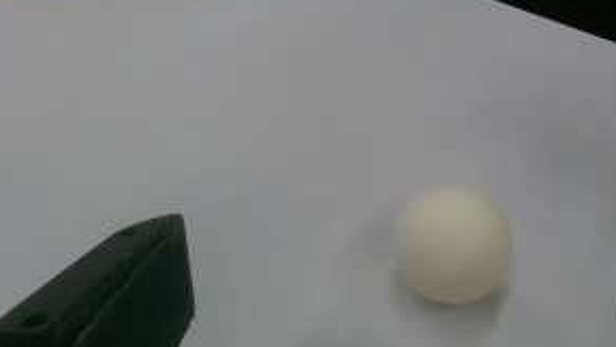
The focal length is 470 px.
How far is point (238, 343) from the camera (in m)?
0.146
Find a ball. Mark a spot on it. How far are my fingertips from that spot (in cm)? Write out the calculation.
Where the fingertips would meet: pixel (403, 232), depth ≈ 11.4 cm
Ball: pixel (452, 243), depth ≈ 14.2 cm
Forward = object depth - fingertip depth = 14.2 - 11.4 = 2.8 cm
Right of the fingertips ≈ 1.8 cm
Down from the fingertips ≈ 0.5 cm
Straight-line distance = √(forward² + right² + down²) = √(2.8² + 1.8² + 0.5²) = 3.4 cm
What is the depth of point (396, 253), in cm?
15.4
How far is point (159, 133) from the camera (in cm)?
21.2
